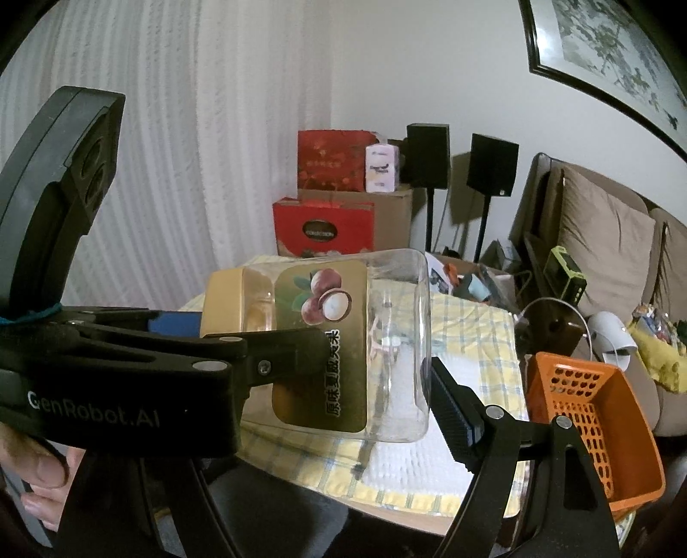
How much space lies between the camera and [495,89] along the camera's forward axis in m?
0.721

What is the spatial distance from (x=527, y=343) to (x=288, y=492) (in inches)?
23.75

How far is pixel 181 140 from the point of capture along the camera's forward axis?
43.5 cm

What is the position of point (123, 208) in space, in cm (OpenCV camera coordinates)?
(-47.9, -16.9, 43.1)

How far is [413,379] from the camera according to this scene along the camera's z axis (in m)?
0.098

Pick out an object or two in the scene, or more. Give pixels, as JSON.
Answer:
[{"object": "orange perforated basket", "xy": [601, 412]}]

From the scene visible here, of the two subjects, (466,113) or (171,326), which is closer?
(171,326)

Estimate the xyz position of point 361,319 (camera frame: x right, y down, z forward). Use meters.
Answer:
(0.010, 0.015, 0.110)

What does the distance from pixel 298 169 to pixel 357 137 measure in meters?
0.230

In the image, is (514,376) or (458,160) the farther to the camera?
(458,160)

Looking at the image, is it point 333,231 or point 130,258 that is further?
point 333,231

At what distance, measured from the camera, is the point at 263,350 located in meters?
0.083

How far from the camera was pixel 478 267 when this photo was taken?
2.638ft

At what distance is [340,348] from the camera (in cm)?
10.9

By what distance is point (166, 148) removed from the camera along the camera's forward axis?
1.420ft

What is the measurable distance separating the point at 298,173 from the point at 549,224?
96.7 centimetres

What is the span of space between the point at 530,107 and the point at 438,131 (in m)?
0.552

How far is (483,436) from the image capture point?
0.062 m
